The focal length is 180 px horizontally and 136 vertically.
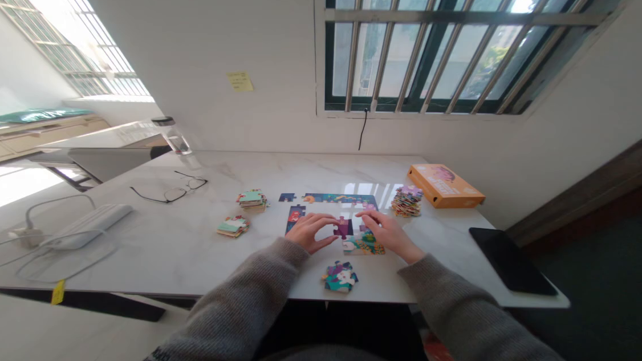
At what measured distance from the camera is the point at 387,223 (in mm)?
369

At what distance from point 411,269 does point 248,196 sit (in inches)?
16.67

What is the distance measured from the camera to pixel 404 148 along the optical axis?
2.666ft

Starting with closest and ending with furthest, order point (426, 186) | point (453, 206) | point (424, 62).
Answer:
point (453, 206) → point (426, 186) → point (424, 62)

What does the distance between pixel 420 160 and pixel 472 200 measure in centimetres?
37.7

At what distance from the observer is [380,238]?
360mm

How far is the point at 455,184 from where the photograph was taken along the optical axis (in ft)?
1.767

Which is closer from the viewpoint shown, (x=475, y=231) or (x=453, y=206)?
(x=475, y=231)

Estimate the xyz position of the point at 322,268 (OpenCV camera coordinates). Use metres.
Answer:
(0.004, 0.233, 0.362)

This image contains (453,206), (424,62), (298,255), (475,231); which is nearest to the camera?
(298,255)

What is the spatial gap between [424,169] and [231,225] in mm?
643

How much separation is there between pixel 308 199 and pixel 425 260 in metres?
0.358

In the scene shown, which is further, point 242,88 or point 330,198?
point 242,88

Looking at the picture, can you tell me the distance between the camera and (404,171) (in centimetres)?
73.3

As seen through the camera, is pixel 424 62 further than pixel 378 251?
Yes

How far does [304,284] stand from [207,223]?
12.78 inches

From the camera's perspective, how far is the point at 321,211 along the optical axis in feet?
1.719

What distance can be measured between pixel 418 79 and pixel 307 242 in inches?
35.99

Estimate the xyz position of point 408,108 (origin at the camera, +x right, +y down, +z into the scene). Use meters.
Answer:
(0.399, -0.437, 0.787)

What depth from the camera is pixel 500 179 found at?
77.9 cm

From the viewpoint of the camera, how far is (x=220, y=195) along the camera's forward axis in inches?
23.83

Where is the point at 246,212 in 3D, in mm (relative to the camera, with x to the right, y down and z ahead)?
(-206, 117, 511)

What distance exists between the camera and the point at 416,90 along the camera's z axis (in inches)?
29.43
